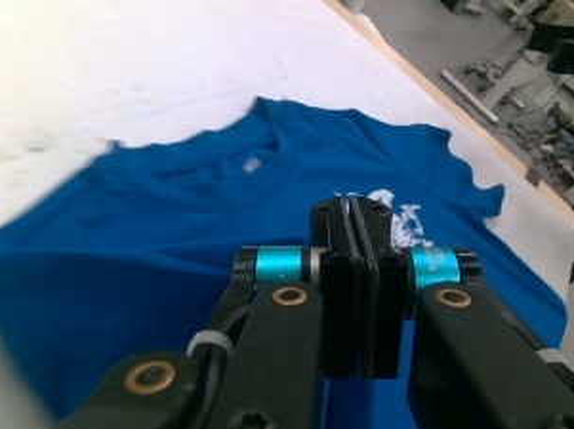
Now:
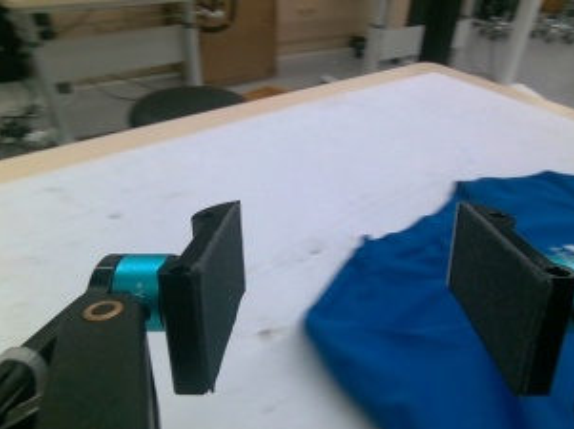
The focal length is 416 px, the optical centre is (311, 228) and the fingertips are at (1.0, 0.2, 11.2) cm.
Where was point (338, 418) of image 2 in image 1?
out of view
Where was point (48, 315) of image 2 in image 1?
out of view
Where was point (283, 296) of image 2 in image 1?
out of view
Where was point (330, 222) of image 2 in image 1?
[76, 112]
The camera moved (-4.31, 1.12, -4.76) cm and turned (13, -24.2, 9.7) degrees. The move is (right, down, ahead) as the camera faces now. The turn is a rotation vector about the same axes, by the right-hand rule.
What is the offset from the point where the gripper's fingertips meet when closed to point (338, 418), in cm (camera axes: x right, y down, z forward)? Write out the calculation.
Match in image 1: out of view, so can't triangulate
Estimated depth: about 19.5 cm
Right of the camera = (x - centre x) * depth / focal length = (338 - 311) * 19.5 / 416 = 1.3 cm
Down from the camera = (y - centre y) * depth / focal length = (418 - 228) * 19.5 / 416 = 8.9 cm
From the fingertips = (right, down, depth) - fingertips = (1.3, 8.9, 19.5) - (1.0, 0.2, 11.2) = (0.3, 8.7, 8.3) cm
Between the fingers? no
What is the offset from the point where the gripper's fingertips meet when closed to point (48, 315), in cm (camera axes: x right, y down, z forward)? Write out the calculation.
Match in image 1: out of view, so can't triangulate
Estimated depth: about 23.1 cm
Right of the camera: about -14.8 cm
Down from the camera: about 4.9 cm
From the fingertips = (right, down, depth) - fingertips = (-14.8, 4.9, 23.1) - (1.0, 0.2, 11.2) = (-15.8, 4.7, 11.9) cm
Between the fingers? no
